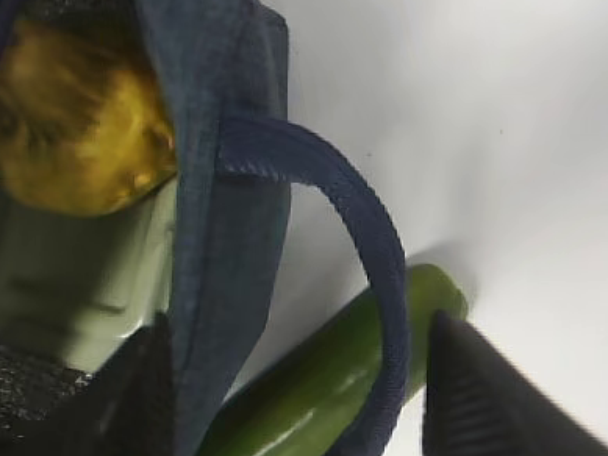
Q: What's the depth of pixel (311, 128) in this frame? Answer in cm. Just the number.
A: 35.6
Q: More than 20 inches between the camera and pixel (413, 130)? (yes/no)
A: no
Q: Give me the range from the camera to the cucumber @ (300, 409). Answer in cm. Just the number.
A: 30.4
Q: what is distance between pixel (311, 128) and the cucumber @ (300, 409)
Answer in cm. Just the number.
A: 12.9
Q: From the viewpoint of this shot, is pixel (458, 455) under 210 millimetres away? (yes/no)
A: yes
